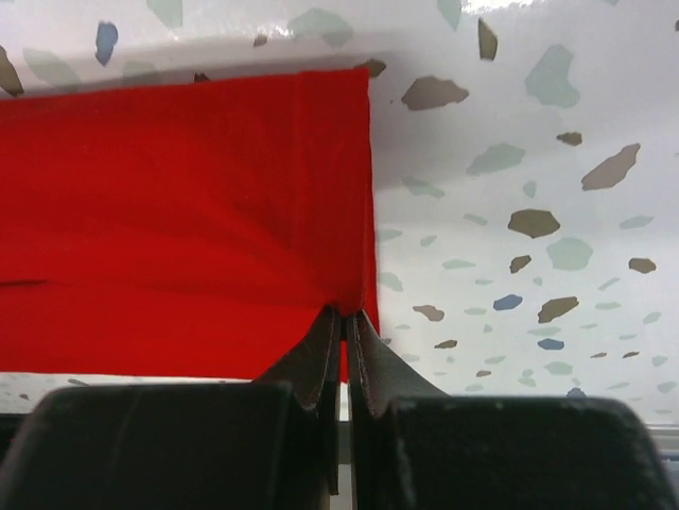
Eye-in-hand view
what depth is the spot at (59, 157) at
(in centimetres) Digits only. 16.2
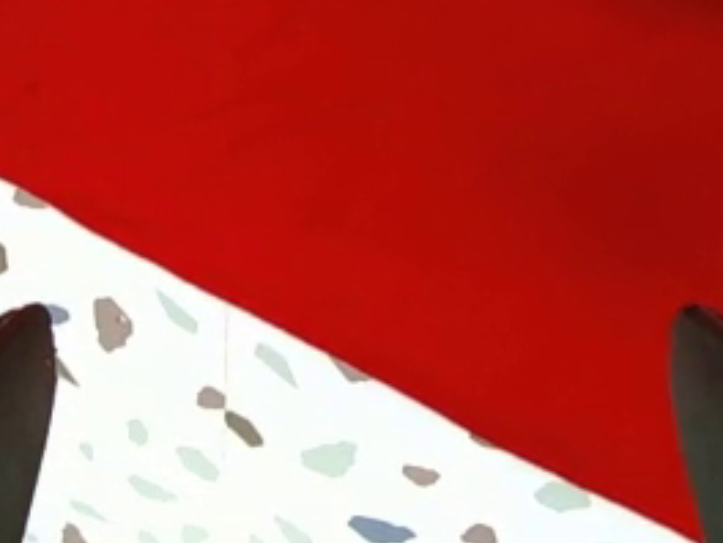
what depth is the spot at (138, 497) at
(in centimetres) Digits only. 34.2
